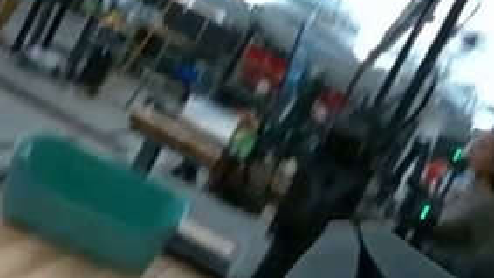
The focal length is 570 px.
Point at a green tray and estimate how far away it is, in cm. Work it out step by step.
Pixel: (68, 217)
Edge pixels: (9, 170), (168, 237)
Size in the image = √((168 − 9)² + (237 − 170)²) = 173 px
Physical size ≈ 18.5 cm
Depth = focal length × physical size / size in the image = 570 × 18.5 / 173 = 61.0 cm
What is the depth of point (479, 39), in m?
4.590
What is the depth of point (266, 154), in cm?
197.6
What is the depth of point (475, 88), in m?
4.678
